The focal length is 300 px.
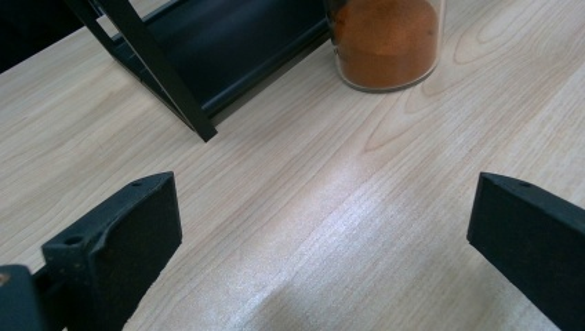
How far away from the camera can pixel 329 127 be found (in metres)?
0.123

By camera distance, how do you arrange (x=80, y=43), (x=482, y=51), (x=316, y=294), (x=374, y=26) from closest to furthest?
(x=316, y=294) < (x=374, y=26) < (x=482, y=51) < (x=80, y=43)

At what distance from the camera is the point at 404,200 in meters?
0.094

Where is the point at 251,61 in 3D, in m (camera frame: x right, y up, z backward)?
(-0.021, 0.055, -0.157)

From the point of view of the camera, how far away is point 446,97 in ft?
0.379

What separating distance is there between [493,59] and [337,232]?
98mm

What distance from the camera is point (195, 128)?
131 millimetres

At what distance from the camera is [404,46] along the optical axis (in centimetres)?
11.0

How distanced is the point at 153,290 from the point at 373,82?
112 mm

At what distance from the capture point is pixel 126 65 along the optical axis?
0.196 meters

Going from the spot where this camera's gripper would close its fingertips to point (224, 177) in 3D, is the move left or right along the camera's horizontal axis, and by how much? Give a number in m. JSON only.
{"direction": "left", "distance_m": 0.038}

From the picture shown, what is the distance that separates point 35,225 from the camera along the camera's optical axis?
0.133 metres

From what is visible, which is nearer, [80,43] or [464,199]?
[464,199]

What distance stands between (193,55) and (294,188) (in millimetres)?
119

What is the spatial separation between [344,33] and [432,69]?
42 millimetres

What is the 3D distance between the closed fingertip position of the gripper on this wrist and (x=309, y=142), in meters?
0.018

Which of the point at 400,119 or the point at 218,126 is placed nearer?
the point at 400,119

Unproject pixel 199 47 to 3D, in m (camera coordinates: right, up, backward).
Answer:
(-0.057, 0.073, -0.185)

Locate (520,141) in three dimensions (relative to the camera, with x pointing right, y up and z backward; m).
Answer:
(0.074, 0.008, -0.096)

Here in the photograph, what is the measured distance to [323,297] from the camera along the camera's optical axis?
0.083 m

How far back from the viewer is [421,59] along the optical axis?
117mm

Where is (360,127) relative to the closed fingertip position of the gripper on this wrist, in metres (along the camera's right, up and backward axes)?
(0.017, 0.022, -0.005)

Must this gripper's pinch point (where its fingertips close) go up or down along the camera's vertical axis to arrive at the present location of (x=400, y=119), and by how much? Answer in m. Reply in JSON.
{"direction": "up", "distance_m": 0.024}

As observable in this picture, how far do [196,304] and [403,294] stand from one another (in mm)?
61

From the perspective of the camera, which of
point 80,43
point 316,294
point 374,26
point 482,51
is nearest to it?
point 316,294

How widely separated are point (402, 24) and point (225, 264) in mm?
102

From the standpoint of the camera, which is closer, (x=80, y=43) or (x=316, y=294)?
(x=316, y=294)
